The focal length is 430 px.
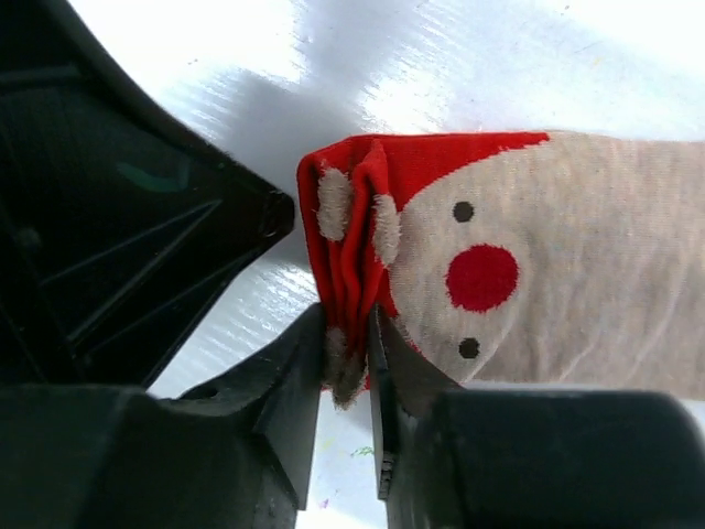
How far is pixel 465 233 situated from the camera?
0.14m

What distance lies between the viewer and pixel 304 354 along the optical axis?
0.11 meters

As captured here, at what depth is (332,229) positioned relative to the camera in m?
0.13

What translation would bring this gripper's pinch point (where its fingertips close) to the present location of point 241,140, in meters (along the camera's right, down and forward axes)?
(-0.037, -0.061, 0.003)

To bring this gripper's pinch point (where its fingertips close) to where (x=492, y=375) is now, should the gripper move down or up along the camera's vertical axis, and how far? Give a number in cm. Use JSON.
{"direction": "down", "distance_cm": 1.9}

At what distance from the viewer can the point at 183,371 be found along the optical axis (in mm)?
172

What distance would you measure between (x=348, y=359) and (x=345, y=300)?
19 millimetres

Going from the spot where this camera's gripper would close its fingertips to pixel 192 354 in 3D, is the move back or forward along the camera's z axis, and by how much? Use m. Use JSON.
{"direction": "forward", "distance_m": 0.021}

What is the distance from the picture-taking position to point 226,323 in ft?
0.54

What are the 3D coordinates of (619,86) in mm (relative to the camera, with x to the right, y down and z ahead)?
(78, -53, 129)

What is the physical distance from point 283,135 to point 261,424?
0.11m

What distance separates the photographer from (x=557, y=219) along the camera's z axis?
0.13 m

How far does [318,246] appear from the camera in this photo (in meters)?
0.13

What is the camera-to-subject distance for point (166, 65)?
15.3 cm

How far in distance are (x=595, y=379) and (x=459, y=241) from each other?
6.3 centimetres

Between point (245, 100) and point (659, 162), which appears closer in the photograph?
point (659, 162)

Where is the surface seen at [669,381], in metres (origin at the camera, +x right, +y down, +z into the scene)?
(0.098, 0.038, 0.136)

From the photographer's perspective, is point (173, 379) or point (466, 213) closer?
point (466, 213)

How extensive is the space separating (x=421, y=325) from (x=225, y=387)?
0.08 m

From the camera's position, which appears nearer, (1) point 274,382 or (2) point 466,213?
(1) point 274,382

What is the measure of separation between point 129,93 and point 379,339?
0.243 ft

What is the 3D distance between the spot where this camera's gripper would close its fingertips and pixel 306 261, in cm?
2.4

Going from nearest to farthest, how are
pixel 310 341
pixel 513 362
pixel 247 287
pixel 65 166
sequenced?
1. pixel 65 166
2. pixel 310 341
3. pixel 513 362
4. pixel 247 287

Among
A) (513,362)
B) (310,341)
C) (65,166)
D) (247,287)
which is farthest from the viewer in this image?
(247,287)

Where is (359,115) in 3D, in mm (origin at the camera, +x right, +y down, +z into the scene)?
(-1, -49, 144)

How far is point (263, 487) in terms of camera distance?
6.7 cm

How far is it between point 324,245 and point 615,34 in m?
0.11
